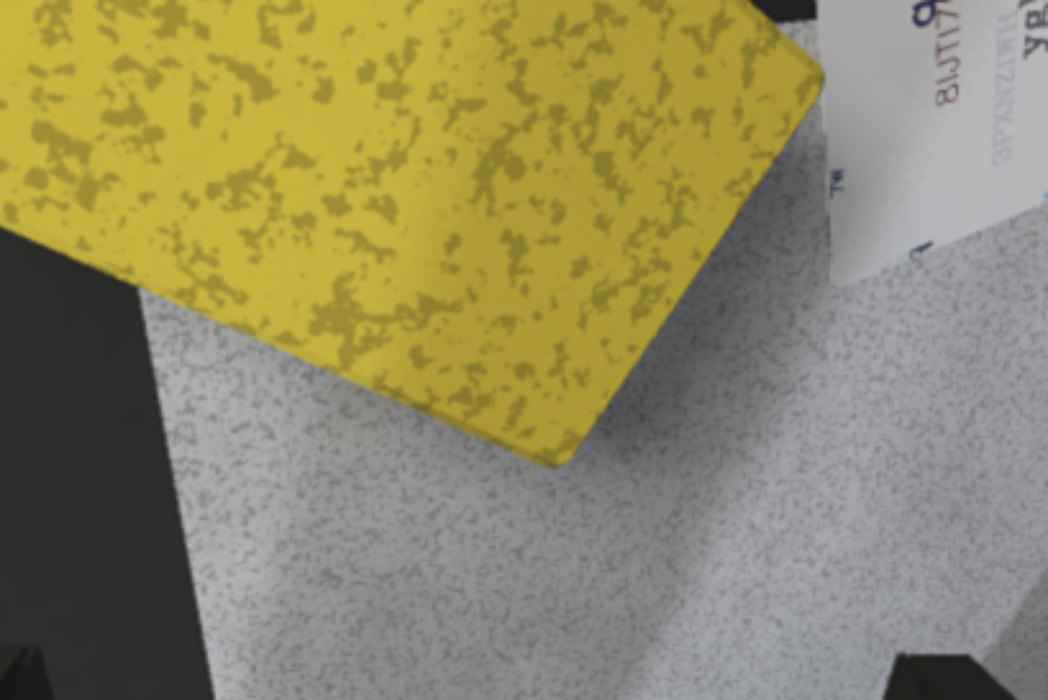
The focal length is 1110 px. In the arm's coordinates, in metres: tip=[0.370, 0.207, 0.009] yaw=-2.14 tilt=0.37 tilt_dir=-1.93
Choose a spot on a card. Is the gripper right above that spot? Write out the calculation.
Card: pixel (933, 103)
Going straight down, the gripper lands at: (266, 306)
Gap right in the picture ≈ 0.130 m
Gap up in the picture ≈ 0.023 m
Picture right, in the arm's axes = (cos(yaw), sin(yaw)) = (cos(-2.14), sin(-2.14)) = (-0.539, -0.842)
Picture up, in the arm's axes = (-sin(yaw), cos(yaw)) = (0.842, -0.539)
Move = gap right × picture right + gap up × picture up = 0.130 × (-0.539, -0.842) + 0.023 × (0.842, -0.539) = (-0.051, -0.122) m
Goal = tip + move = (0.370, 0.207) + (-0.051, -0.122) = (0.319, 0.085) m
Distance to move = √((-0.051)² + (-0.122)²) = 0.132 m
Lined up (within 0.02 m)? 0.132 ≥ 0.02, so no
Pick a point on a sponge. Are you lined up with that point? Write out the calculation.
Sponge: pixel (352, 155)
Going straight down, the gripper lands at: (266, 306)
Gap right in the picture ≈ 0.007 m
Gap up in the picture ≈ 0.034 m
Picture right, in the arm's axes = (cos(yaw), sin(yaw)) = (cos(-2.14), sin(-2.14)) = (-0.539, -0.842)
Picture up, in the arm's axes = (-sin(yaw), cos(yaw)) = (0.842, -0.539)
Move = gap right × picture right + gap up × picture up = 0.007 × (-0.539, -0.842) + 0.034 × (0.842, -0.539) = (0.025, -0.024) m
Goal = tip + move = (0.370, 0.207) + (0.025, -0.024) = (0.395, 0.183) m
Distance to move = √(0.025² + (-0.024)²) = 0.035 m
Lined up (within 0.02 m)? 0.035 ≥ 0.02, so no
